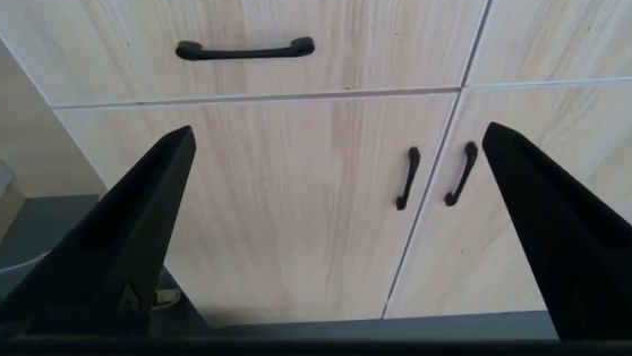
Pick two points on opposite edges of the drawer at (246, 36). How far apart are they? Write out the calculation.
Actual size ≈ 46.4 cm
Opposite edges: (10, 49), (476, 25)
Size in the image = √((476 − 10)² + (49 − 25)²) = 467 px
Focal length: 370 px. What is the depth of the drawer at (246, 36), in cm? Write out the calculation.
Distance from the camera = focal length × actual size ÷ size in the image = 370 × 46.4 ÷ 467 = 36.8 cm
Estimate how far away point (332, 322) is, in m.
1.000
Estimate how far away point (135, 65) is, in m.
0.382
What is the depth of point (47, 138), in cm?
111.2
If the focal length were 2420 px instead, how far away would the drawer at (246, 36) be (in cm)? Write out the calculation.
Distance from the camera = focal length × actual size ÷ size in the image = 2420 × 46.4 ÷ 467 = 240.4 cm
